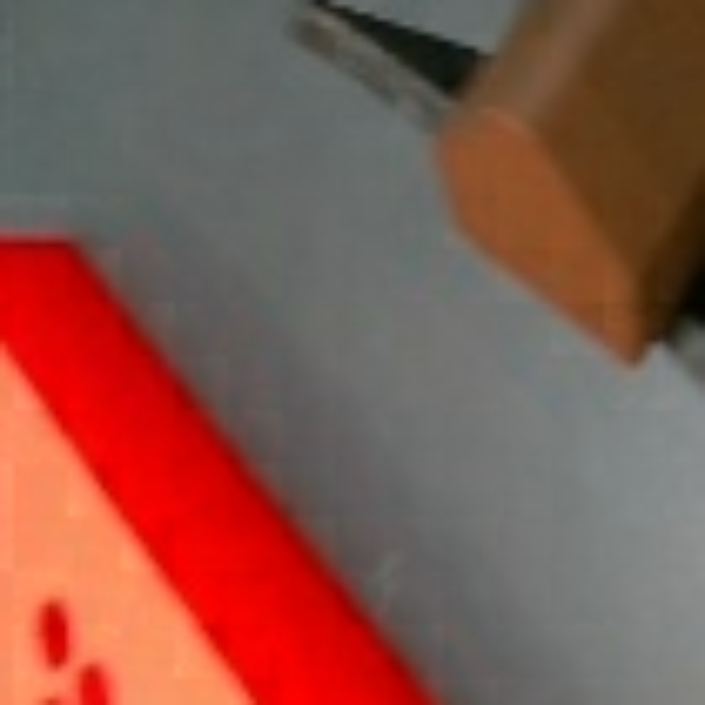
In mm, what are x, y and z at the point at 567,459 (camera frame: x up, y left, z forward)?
(-19, -52, 249)

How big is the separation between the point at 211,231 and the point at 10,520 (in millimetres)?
84

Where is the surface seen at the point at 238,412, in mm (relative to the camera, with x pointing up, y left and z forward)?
(-13, 33, 321)

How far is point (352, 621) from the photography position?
0.287 m

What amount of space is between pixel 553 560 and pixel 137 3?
0.633ft

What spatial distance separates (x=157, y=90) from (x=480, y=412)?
0.461 ft

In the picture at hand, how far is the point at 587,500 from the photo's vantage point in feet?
0.806

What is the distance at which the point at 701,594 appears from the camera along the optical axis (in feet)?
0.747

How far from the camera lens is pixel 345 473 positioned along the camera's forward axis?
11.60 inches

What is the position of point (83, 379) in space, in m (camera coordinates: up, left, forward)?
(-0.006, 0.077, 0.316)

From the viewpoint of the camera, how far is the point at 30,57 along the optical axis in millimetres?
383

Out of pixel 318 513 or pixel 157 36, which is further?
pixel 157 36

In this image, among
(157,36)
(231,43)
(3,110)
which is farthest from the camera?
(3,110)

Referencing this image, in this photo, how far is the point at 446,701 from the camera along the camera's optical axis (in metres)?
0.275

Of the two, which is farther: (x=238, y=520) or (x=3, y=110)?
(x=3, y=110)

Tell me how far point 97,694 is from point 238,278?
3.77 inches

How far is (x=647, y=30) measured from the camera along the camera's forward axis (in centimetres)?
15.0

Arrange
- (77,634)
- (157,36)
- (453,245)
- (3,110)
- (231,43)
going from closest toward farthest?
(453,245) < (77,634) < (231,43) < (157,36) < (3,110)

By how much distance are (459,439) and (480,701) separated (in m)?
0.050

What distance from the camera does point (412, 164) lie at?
0.276m

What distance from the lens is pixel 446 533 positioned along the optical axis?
273 millimetres

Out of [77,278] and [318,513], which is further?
[77,278]

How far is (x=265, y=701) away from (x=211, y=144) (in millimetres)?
133
